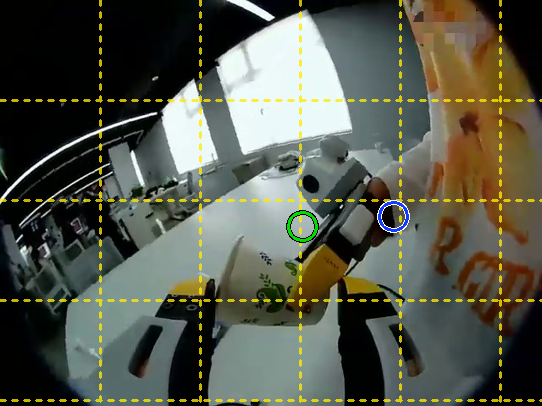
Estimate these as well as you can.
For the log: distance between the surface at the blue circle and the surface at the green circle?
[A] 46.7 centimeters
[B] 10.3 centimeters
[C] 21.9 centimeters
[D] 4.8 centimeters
[A] 46.7 centimeters

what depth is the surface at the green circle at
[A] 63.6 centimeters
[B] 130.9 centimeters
[A] 63.6 centimeters

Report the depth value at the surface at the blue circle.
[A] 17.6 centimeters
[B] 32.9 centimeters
[A] 17.6 centimeters

